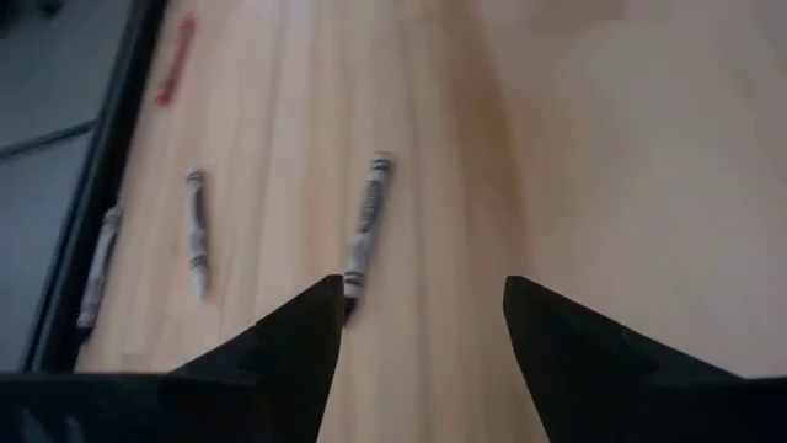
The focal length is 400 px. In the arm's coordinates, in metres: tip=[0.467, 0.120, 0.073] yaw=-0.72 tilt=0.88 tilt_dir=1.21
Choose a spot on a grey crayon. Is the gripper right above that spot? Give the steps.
Grey crayon: pixel (111, 227)
Spot straight below the gripper: (483, 337)
Offset right in the picture ≈ -0.239 m
Offset up in the picture ≈ 0.086 m
Picture right, in the arm's axes = (cos(yaw), sin(yaw)) = (cos(-0.72), sin(-0.72)) = (0.752, -0.659)
Picture up, in the arm's axes = (-sin(yaw), cos(yaw)) = (0.659, 0.752)
Move = offset right × picture right + offset up × picture up = -0.239 × (0.752, -0.659) + 0.086 × (0.659, 0.752) = (-0.123, 0.222) m
Goal = tip + move = (0.467, 0.120) + (-0.123, 0.222) = (0.344, 0.342) m
Distance to move = √((-0.123)² + 0.222²) = 0.254 m
Lined up (within 0.02 m)? 0.254 ≥ 0.02, so no
